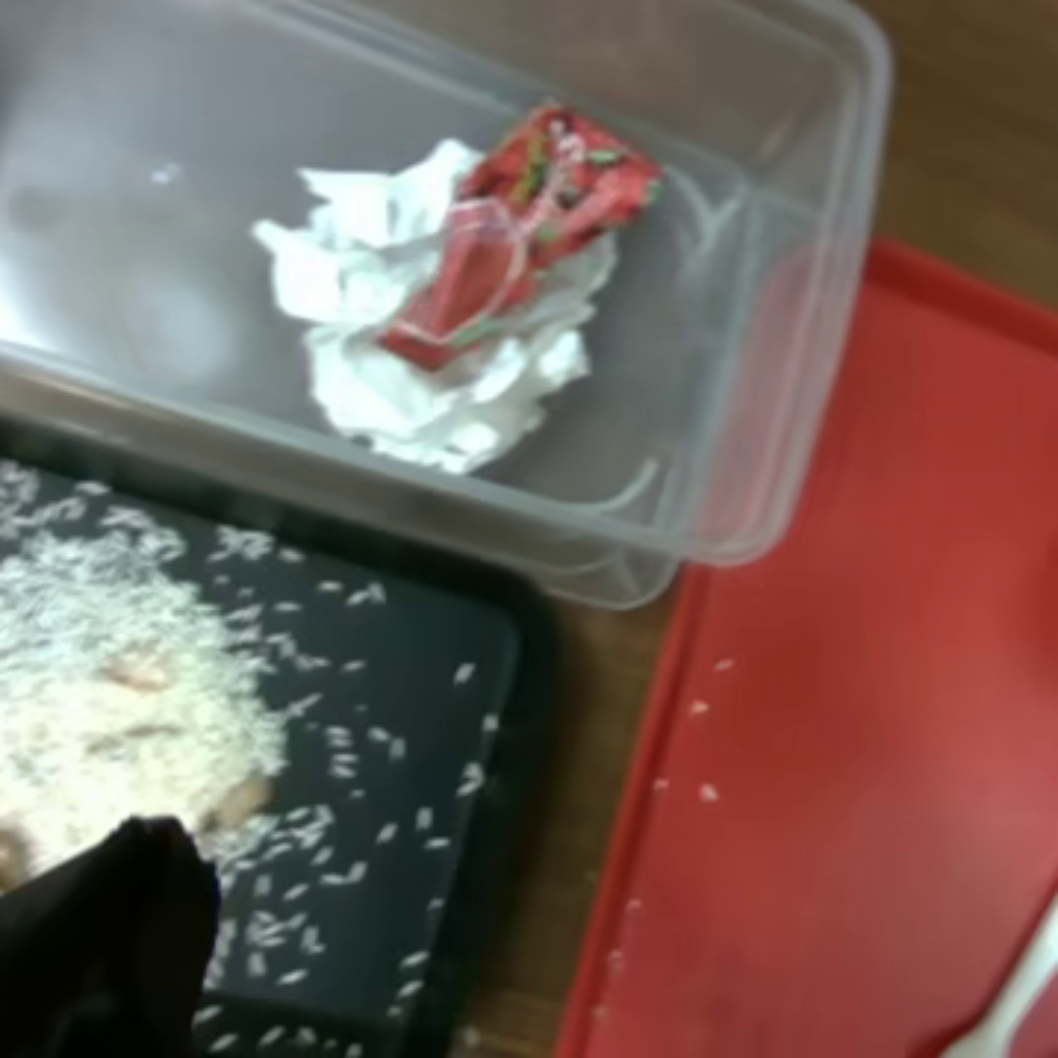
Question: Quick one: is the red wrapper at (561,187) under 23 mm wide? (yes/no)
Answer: No

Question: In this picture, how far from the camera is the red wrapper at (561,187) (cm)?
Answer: 35.1

